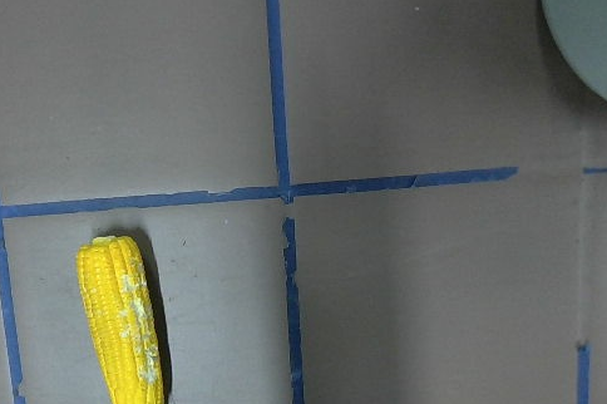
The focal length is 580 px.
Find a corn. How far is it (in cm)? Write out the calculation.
Position in the image: (113, 287)
Opposite edges: (95, 352), (157, 340)
Apparent size = √((157 − 95)² + (352 − 340)²) = 63 px
Physical size ≈ 4.8 cm
Distance from the camera = focal length × physical size / apparent size = 580 × 4.8 / 63 = 44.2 cm
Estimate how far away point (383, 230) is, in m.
0.47
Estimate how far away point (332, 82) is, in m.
0.45
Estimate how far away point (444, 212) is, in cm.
46.7
